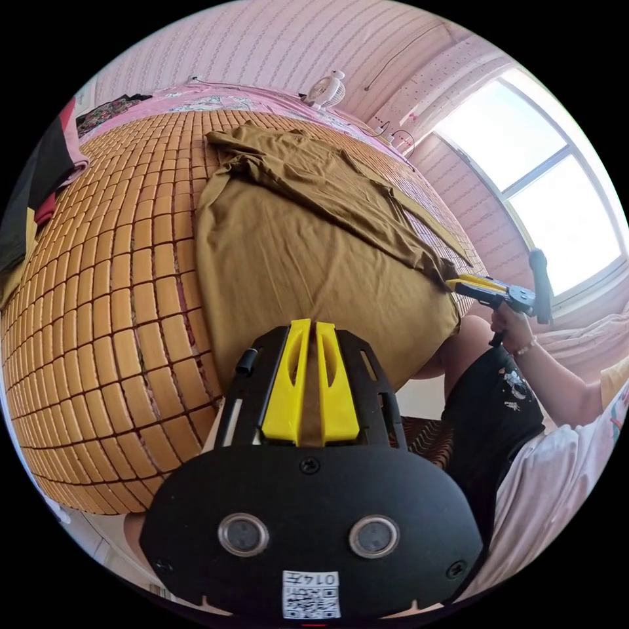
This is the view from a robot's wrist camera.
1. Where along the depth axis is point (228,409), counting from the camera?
65mm.
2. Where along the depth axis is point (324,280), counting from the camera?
192mm.
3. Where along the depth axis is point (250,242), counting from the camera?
168mm.
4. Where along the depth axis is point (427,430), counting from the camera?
295mm.
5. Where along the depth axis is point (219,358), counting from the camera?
125mm.
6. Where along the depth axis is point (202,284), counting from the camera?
136mm.
